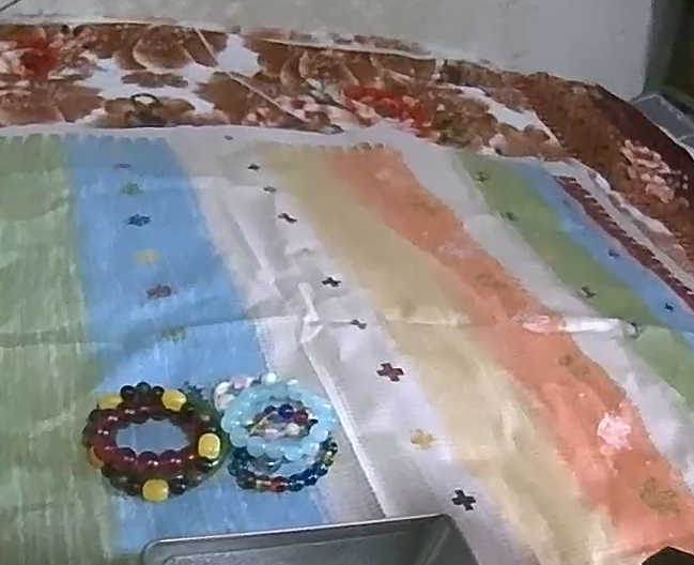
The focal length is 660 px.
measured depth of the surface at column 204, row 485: 0.342 metres
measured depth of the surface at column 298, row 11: 1.053 metres
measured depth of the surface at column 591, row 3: 1.233 metres
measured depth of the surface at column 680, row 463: 0.482 metres
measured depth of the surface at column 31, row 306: 0.436 metres
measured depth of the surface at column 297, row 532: 0.249 metres
